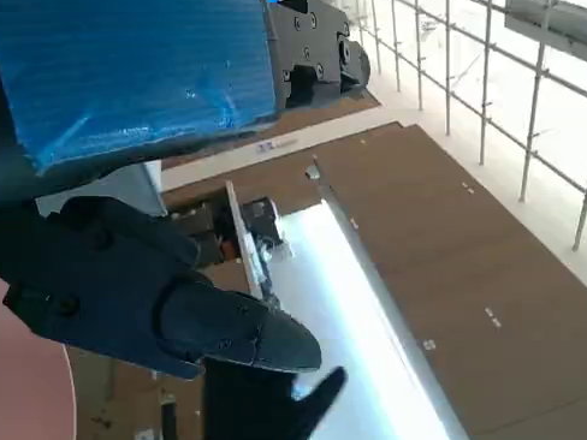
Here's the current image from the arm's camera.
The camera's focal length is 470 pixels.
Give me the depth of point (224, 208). Approximately 323 centimetres
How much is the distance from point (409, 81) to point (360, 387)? Approximately 318 centimetres
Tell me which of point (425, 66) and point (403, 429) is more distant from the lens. Point (425, 66)
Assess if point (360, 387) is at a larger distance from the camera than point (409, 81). No
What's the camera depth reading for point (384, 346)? Approximately 249 centimetres
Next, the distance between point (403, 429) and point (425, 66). Approximately 325 centimetres
